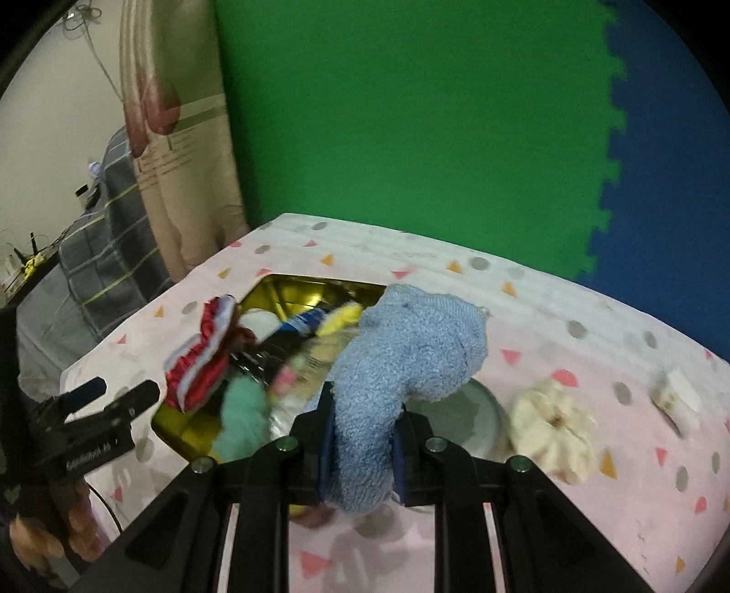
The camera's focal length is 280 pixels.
distance from camera to the silver bowl at (479, 422), in millimeters? -> 180 mm
Okay, the point at (282, 304) versus the cream scrunchie at (552, 424): which one's closer to the camera? -> The cream scrunchie at (552, 424)
Work out which of the point at (533, 246) and the point at (271, 330) is closer to the camera. -> The point at (271, 330)
